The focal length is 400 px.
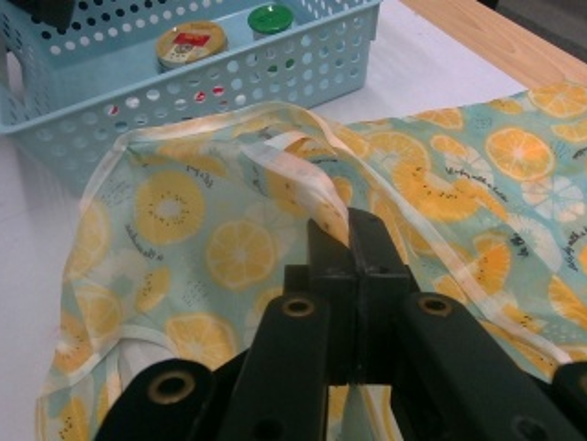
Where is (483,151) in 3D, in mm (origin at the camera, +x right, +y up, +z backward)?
(147, 53, -303)

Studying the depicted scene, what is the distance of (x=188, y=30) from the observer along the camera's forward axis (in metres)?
0.399

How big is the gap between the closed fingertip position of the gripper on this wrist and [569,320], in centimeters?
19.2

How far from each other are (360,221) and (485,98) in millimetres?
303

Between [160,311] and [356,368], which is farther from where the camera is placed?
[160,311]

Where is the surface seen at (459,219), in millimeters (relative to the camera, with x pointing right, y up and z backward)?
(111, 1, -263)

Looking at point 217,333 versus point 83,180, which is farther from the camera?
point 83,180

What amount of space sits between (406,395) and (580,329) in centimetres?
20.7

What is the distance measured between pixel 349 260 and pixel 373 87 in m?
0.313

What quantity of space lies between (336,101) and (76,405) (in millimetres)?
295

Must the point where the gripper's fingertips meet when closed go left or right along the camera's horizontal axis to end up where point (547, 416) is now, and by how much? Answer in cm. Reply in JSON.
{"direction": "right", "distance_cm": 1.9}

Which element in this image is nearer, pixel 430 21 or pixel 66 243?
pixel 66 243

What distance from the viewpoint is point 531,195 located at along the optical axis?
27.8 cm

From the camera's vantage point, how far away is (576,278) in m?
0.241

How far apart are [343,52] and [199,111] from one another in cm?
12.5

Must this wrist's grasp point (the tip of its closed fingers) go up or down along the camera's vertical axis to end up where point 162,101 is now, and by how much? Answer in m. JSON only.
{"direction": "up", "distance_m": 0.090}

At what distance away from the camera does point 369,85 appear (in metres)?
0.369

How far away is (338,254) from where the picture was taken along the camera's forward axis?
92mm

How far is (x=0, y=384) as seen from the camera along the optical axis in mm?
246

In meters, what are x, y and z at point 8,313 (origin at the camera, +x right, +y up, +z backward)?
(-0.192, -0.063, -0.273)

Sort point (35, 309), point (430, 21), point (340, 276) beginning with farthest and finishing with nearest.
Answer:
point (430, 21), point (35, 309), point (340, 276)

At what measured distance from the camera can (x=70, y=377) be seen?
0.738 ft

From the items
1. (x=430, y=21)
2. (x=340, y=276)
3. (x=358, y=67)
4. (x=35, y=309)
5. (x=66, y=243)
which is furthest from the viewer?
(x=430, y=21)

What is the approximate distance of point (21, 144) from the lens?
26.0 centimetres

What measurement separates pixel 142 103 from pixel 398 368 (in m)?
0.260

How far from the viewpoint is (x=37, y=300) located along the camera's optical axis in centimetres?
27.6

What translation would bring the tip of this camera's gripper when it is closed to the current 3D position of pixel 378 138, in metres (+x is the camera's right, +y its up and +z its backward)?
(0.056, 0.072, -0.205)
